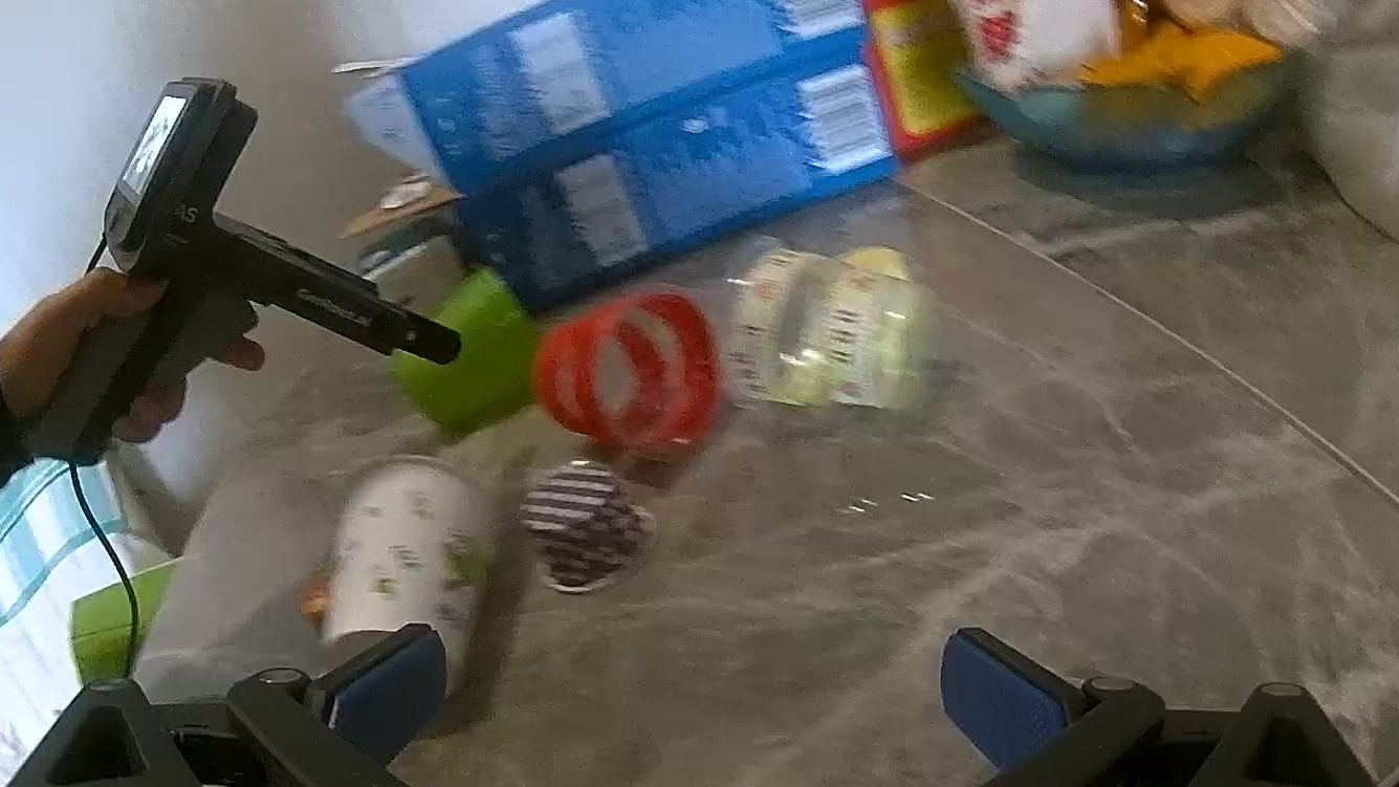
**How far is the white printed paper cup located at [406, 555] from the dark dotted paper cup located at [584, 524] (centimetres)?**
About 6.9 cm apart.

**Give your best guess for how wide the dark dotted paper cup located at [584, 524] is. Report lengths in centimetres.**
About 4.6 cm, judging by the image.

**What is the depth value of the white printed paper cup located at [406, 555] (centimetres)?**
Its depth is about 27.4 cm.

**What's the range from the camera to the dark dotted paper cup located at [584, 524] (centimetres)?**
Estimated at 29.6 cm.

